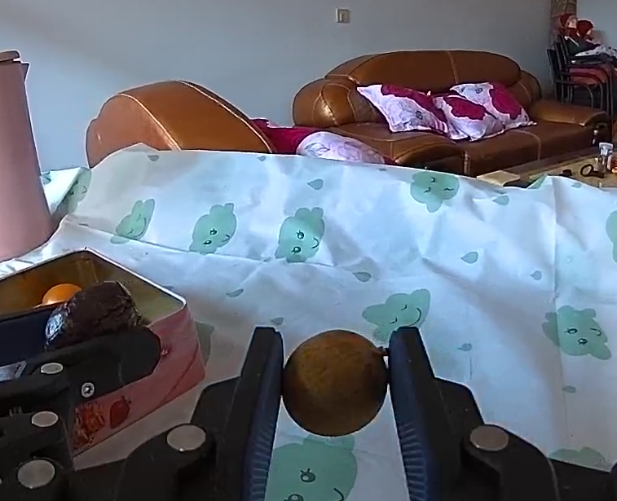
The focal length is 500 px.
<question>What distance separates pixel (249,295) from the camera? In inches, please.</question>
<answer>14.9</answer>
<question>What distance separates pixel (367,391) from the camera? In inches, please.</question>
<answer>4.5</answer>
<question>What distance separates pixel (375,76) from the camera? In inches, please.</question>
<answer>110.5</answer>
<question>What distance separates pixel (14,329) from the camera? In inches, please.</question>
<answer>6.4</answer>
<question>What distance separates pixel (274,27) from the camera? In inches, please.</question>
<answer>105.3</answer>
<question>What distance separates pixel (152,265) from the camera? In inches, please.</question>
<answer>17.4</answer>
